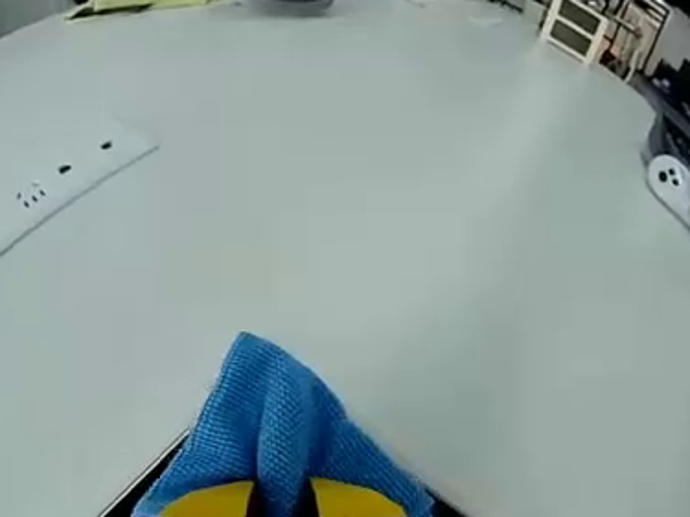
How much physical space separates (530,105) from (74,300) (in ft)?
1.71

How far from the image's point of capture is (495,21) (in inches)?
34.14

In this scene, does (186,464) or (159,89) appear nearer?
(186,464)

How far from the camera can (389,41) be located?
1.542ft

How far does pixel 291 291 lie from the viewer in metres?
0.18

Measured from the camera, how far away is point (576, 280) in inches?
9.48

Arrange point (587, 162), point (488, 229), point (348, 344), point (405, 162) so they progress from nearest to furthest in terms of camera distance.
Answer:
point (348, 344) → point (488, 229) → point (405, 162) → point (587, 162)

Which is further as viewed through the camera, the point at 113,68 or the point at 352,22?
the point at 352,22

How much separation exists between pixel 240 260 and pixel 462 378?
0.405 feet

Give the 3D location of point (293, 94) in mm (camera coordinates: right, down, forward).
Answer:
(-38, -141, 311)

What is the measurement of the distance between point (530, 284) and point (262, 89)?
10.14 inches

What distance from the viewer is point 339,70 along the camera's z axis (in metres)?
0.36

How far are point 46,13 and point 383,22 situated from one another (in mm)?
703

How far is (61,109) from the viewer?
0.850 feet

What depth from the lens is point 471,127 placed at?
1.114 ft

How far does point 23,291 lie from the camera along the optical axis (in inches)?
5.90

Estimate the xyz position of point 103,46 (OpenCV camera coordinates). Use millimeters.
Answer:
(-275, -277, 361)
